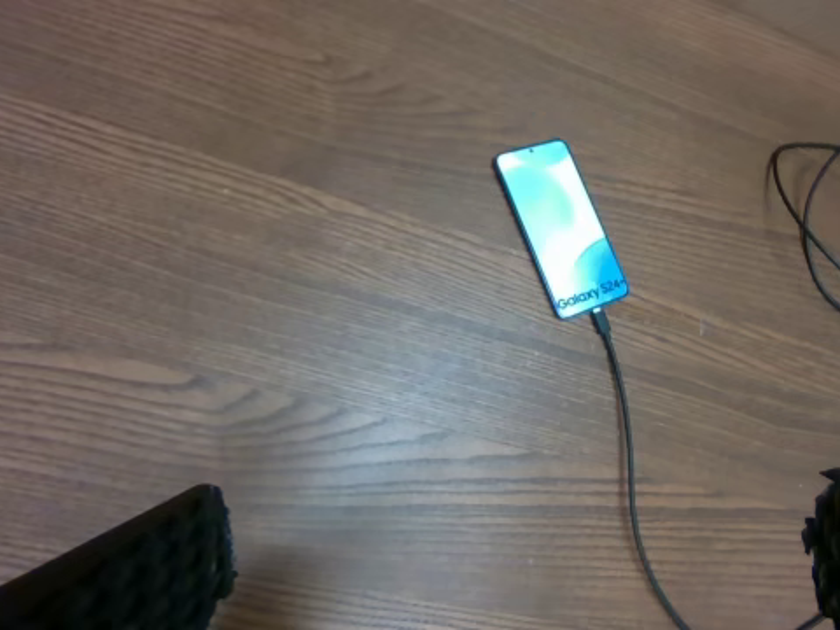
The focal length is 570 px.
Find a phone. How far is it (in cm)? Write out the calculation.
Position in the image: (536, 172)
Opposite edges: (529, 147), (594, 306)
Apparent size = sqrt((594 - 529)**2 + (306 - 147)**2) = 172 px
Physical size ~ 15.3 cm
Depth = focal length * physical size / apparent size = 570 * 15.3 / 172 = 50.7 cm
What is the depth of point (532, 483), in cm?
45.2
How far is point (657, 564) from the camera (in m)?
0.469
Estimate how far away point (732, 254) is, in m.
0.565
